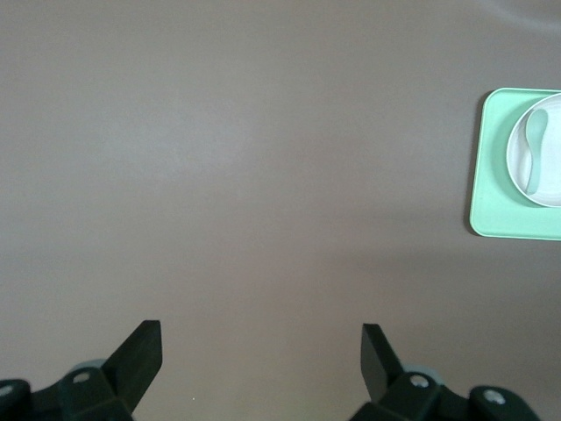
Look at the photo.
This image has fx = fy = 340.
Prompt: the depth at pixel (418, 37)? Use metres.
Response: It's roughly 0.596 m from the lens.

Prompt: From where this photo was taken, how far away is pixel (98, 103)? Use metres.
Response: That's 0.624 m.

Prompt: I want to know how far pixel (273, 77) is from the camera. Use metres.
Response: It's roughly 0.610 m from the lens.

